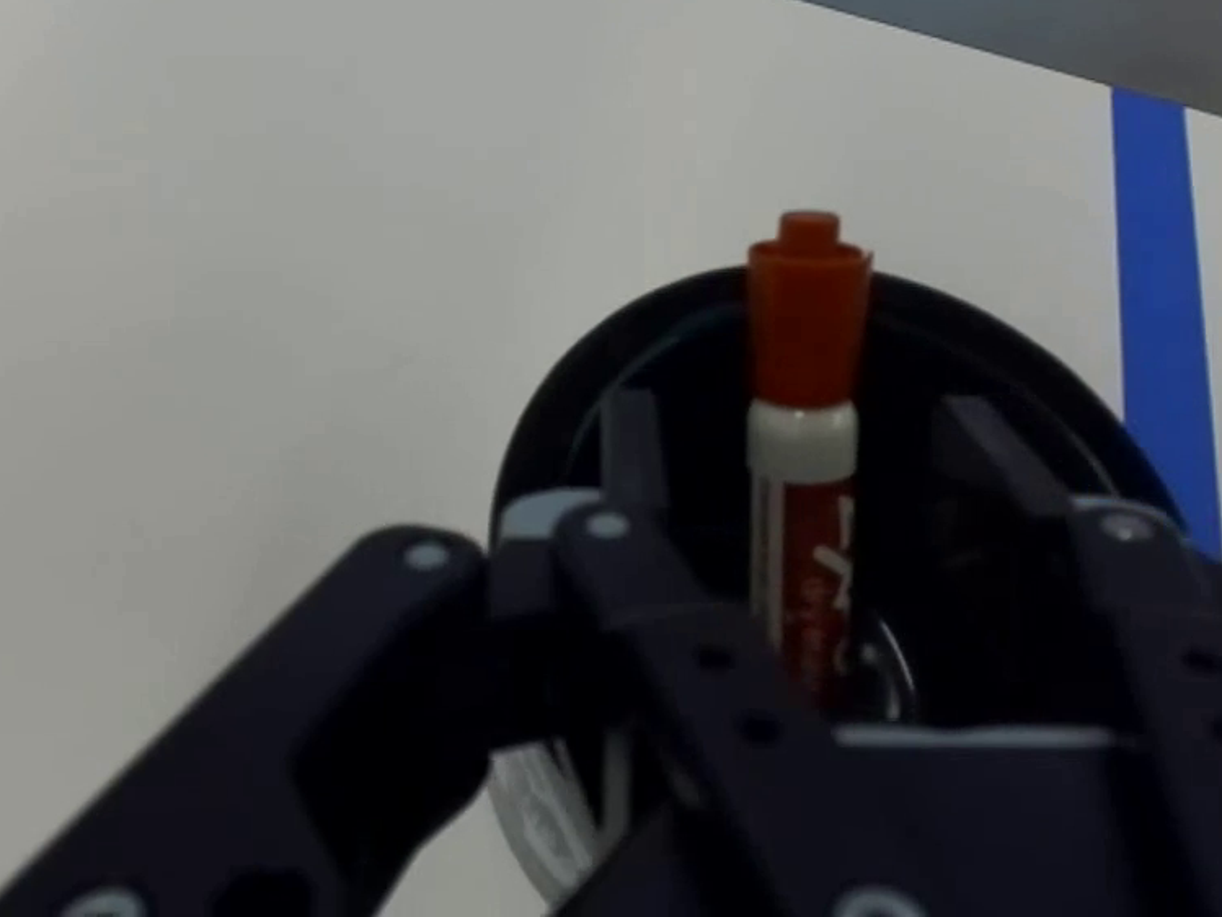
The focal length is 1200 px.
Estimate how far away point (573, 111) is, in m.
0.333
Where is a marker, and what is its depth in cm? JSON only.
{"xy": [808, 270], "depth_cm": 16.9}
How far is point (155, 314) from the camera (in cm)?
27.9
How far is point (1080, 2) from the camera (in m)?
1.113
